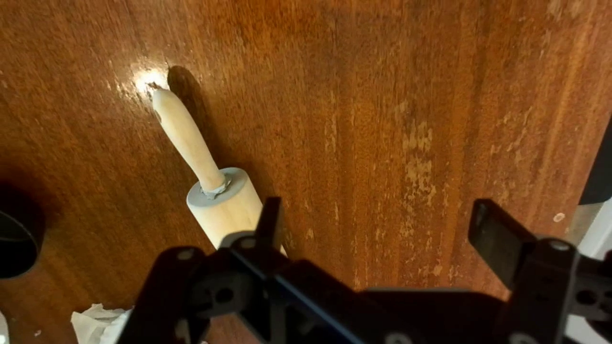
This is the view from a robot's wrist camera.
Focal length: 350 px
[request] Which is at a greater distance from the camera, the spot at pixel [558, 271] or the spot at pixel [153, 120]?
1. the spot at pixel [153, 120] 2. the spot at pixel [558, 271]
[reply] 1. the spot at pixel [153, 120]
[request] From this vantage point, how far off is the spot at pixel [152, 158]?
1. 1.6 inches 2. 3.1 inches 3. 12.4 inches 4. 6.2 inches
[reply] 3. 12.4 inches
[request] What depth would a depth sensor at the camera report for the spot at pixel [291, 193]?
1. 14.2 inches 2. 21.3 inches 3. 9.5 inches
[reply] 1. 14.2 inches
[request] Is it the case that the spot at pixel [10, 215] is closer to the camera than the spot at pixel [473, 77]?
1. Yes 2. No
[reply] 1. Yes
[request] Find the depth of the spot at pixel [293, 74].
1. 5.4 inches 2. 11.7 inches 3. 25.0 inches
[reply] 2. 11.7 inches
[request] Find the distance between the spot at pixel [473, 77] and the spot at pixel [293, 74].
1. 6.6 inches 2. 1.6 inches 3. 3.3 inches
[reply] 1. 6.6 inches
